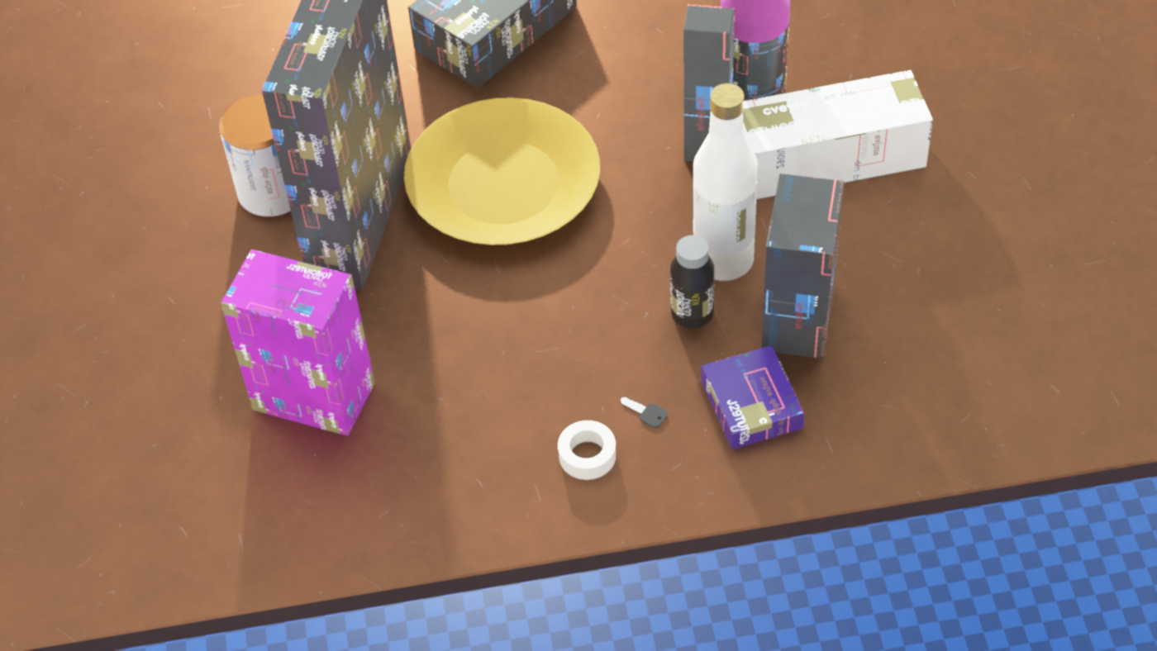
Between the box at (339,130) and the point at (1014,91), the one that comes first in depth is the box at (339,130).
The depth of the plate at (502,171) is 7 feet.
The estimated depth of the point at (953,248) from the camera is 7 feet.
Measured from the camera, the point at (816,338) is 6 feet away.
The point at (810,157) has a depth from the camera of 7 feet.
